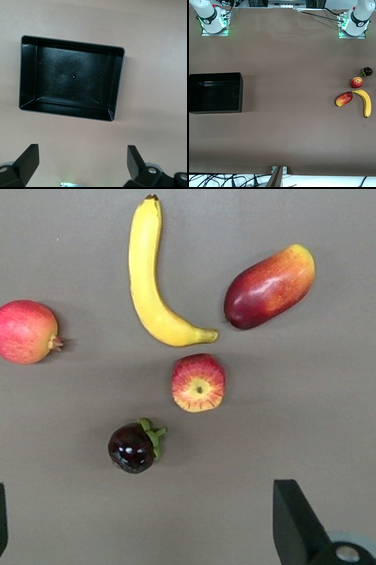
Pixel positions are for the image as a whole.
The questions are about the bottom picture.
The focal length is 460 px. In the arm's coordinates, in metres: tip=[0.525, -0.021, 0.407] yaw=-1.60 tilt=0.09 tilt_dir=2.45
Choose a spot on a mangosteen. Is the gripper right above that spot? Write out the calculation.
Mangosteen: pixel (134, 447)
Where the gripper would land: (181, 318)
Gap right in the picture ~ -0.059 m
Gap up in the picture ~ -0.149 m
Picture right, in the arm's axes = (cos(yaw), sin(yaw)) = (cos(-1.60), sin(-1.60)) = (-0.029, -1.000)
Picture up, in the arm's axes = (-sin(yaw), cos(yaw)) = (1.000, -0.029)
Move = gap right * picture right + gap up * picture up = -0.059 * (-0.029, -1.000) + (-0.149) * (1.000, -0.029) = (-0.147, 0.063) m
Goal = tip + move = (0.525, -0.021) + (-0.147, 0.063) = (0.378, 0.042) m
Distance to move = sqrt((-0.147)**2 + 0.063**2) = 0.160 m
Lined up (within 0.02 m)? 0.160 >= 0.02, so no
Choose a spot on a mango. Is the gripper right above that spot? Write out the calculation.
Mango: pixel (268, 284)
Where the gripper would land: (181, 318)
Gap right in the picture ~ 0.100 m
Gap up in the picture ~ 0.044 m
Picture right, in the arm's axes = (cos(yaw), sin(yaw)) = (cos(-1.60), sin(-1.60)) = (-0.029, -1.000)
Picture up, in the arm's axes = (-sin(yaw), cos(yaw)) = (1.000, -0.029)
Move = gap right * picture right + gap up * picture up = 0.100 * (-0.029, -1.000) + 0.044 * (1.000, -0.029) = (0.041, -0.101) m
Goal = tip + move = (0.525, -0.021) + (0.041, -0.101) = (0.566, -0.122) m
Distance to move = sqrt(0.041**2 + (-0.101)**2) = 0.109 m
Lined up (within 0.02 m)? 0.109 >= 0.02, so no
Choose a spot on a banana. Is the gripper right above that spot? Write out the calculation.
Banana: pixel (150, 277)
Where the gripper would land: (181, 318)
Gap right in the picture ~ -0.035 m
Gap up in the picture ~ 0.052 m
Picture right, in the arm's axes = (cos(yaw), sin(yaw)) = (cos(-1.60), sin(-1.60)) = (-0.029, -1.000)
Picture up, in the arm's axes = (-sin(yaw), cos(yaw)) = (1.000, -0.029)
Move = gap right * picture right + gap up * picture up = -0.035 * (-0.029, -1.000) + 0.052 * (1.000, -0.029) = (0.053, 0.033) m
Goal = tip + move = (0.525, -0.021) + (0.053, 0.033) = (0.578, 0.012) m
Distance to move = sqrt(0.053**2 + 0.033**2) = 0.062 m
Lined up (within 0.02 m)? 0.062 >= 0.02, so no
